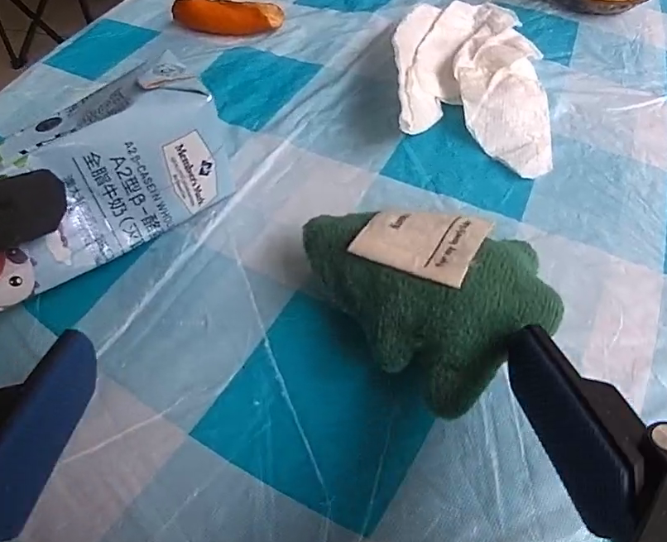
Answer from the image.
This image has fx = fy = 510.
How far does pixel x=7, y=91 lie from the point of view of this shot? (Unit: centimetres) 23.4 centimetres
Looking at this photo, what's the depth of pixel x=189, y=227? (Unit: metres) 0.170 metres
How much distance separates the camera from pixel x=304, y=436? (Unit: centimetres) 12.6 centimetres
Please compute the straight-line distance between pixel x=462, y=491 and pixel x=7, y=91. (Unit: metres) 0.291 metres
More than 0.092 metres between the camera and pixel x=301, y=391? yes
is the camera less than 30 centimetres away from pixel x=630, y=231 yes
